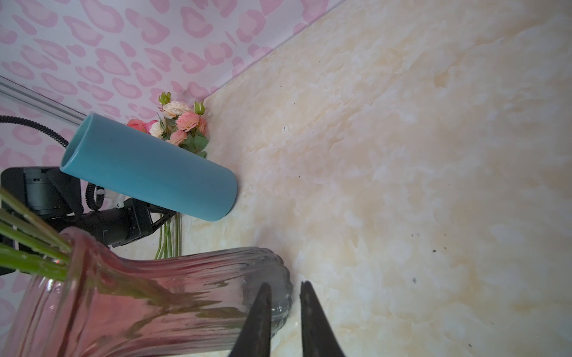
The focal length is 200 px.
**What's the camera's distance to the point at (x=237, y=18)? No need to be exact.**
The depth is 17 inches.

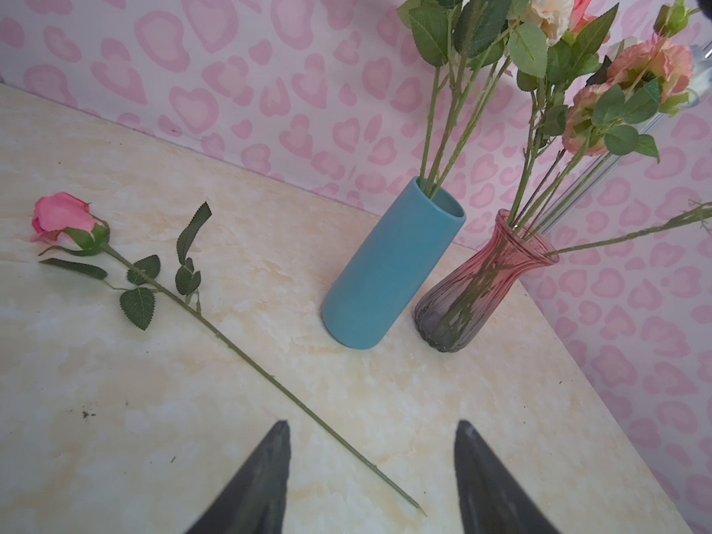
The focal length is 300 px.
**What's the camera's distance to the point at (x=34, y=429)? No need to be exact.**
The depth is 9 inches.

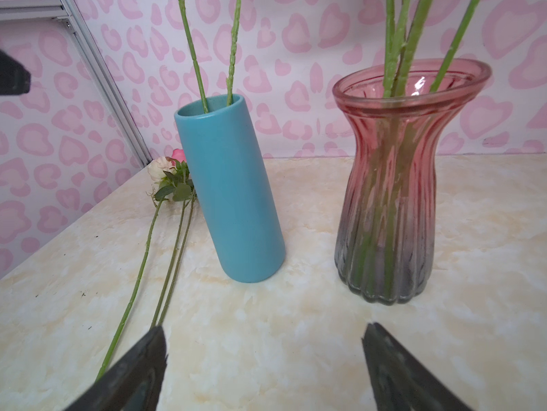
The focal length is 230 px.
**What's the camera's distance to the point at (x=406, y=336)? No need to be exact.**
The depth is 10 inches.

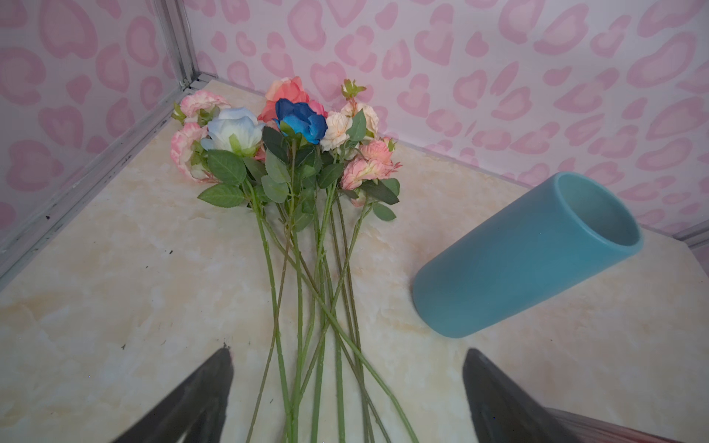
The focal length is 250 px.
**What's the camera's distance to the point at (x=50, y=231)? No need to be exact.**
The depth is 12 inches.

